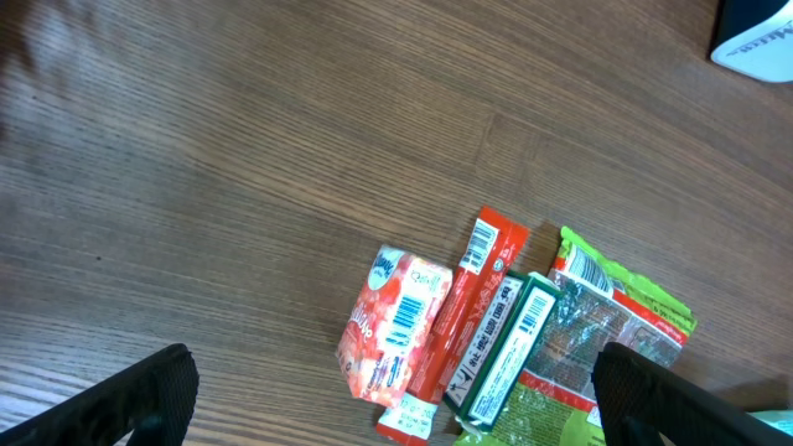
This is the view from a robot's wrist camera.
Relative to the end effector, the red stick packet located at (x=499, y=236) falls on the right.
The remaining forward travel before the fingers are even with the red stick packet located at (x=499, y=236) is 15.4 cm.
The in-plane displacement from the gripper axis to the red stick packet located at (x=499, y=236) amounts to 6.5 cm right and 4.6 cm down.
